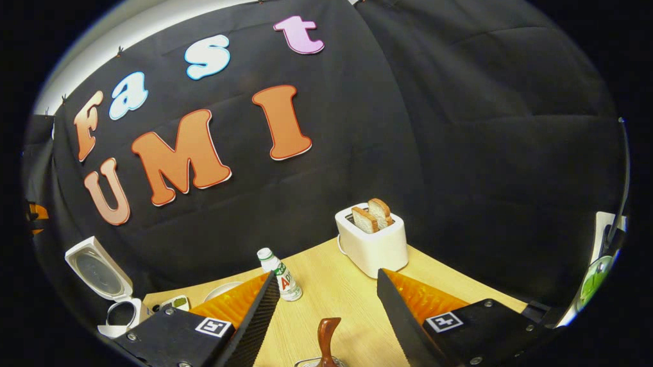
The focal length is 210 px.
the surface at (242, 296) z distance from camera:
9.7 cm.
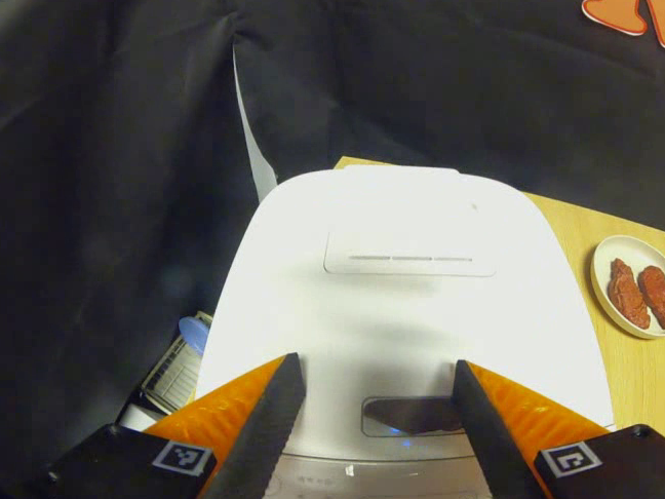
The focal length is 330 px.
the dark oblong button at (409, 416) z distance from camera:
13.7 cm.
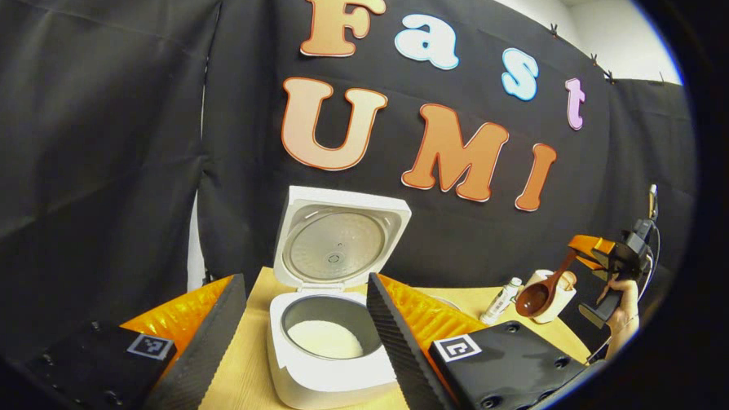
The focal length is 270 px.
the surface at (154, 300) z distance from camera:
60.6 cm.
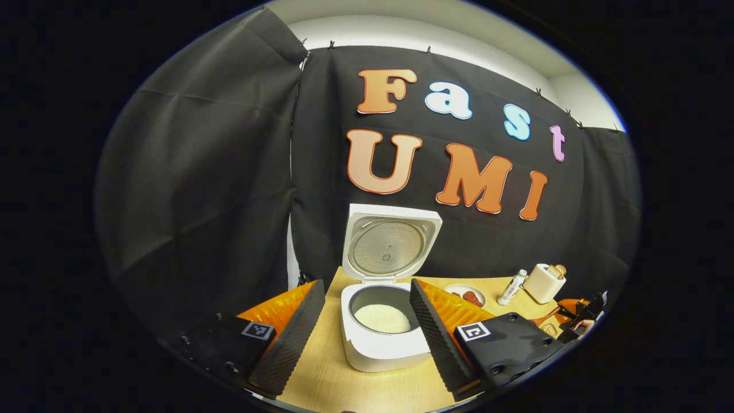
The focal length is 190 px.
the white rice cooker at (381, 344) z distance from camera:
26.4 cm.
